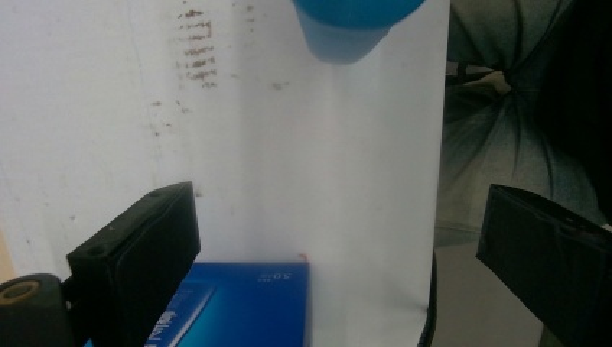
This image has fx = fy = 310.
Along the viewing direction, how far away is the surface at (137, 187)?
34.5 centimeters

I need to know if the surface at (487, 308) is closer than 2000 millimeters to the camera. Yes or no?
yes

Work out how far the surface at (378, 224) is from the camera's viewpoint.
34.4 centimeters

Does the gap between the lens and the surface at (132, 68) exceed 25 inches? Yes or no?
no

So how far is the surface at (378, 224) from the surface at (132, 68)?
30.2 centimeters

